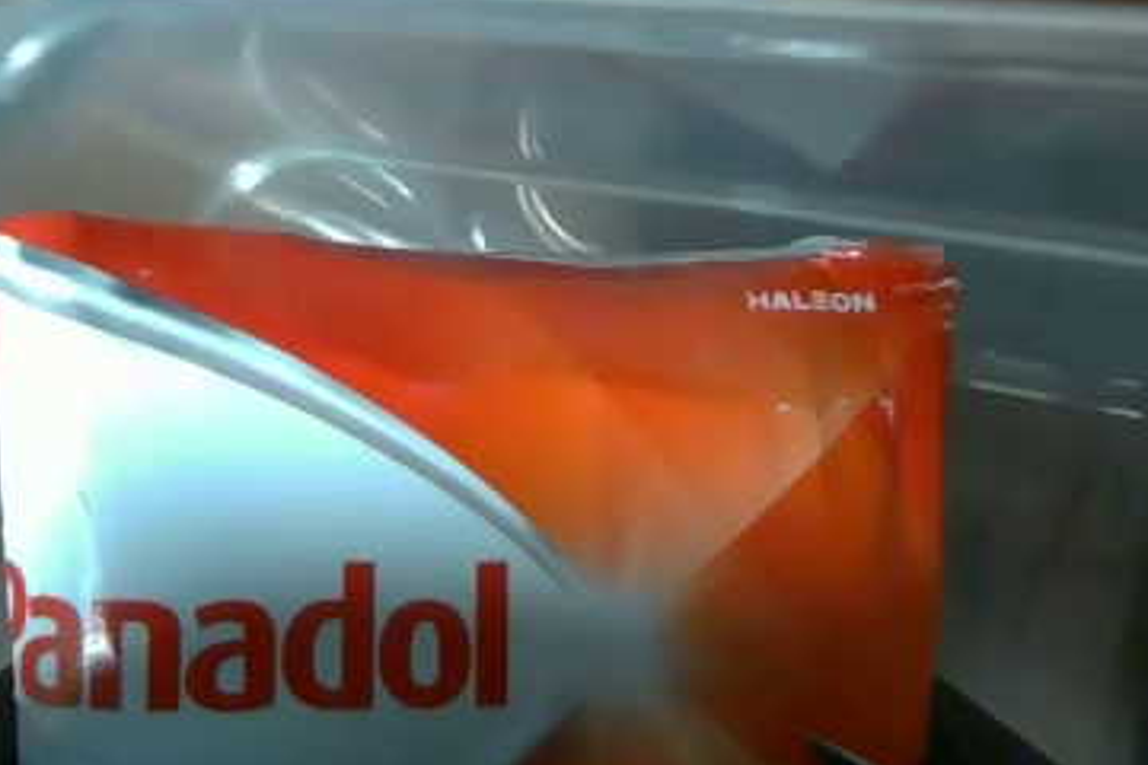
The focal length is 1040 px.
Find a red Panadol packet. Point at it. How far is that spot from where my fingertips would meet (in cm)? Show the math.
Where the fingertips would meet: at (473, 701), depth ≈ 9.5 cm
Red Panadol packet: at (473, 517), depth ≈ 6.8 cm
Forward = object depth - fingertip depth = 6.8 - 9.5 = -2.7 cm
Right of the fingertips ≈ 0.0 cm
Down from the fingertips ≈ -2.2 cm
Total distance = sqrt(forward^2 + right^2 + down^2) = sqrt((-2.7)^2 + 0.0^2 + (-2.2)^2) = 3.5 cm
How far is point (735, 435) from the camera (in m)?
0.068
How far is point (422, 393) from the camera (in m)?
0.067
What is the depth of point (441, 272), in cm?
7.1
